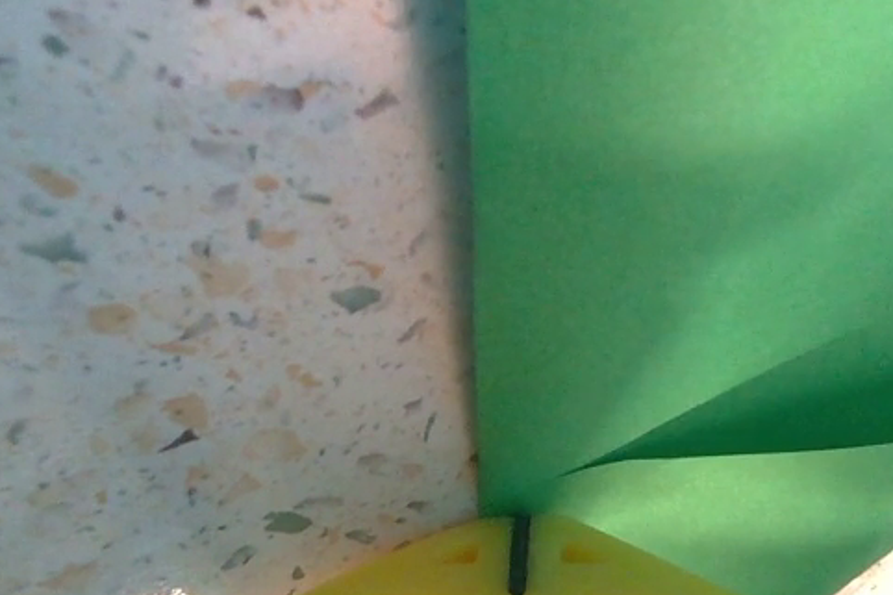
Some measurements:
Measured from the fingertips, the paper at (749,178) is 55 mm away.
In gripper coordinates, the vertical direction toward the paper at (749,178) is up.
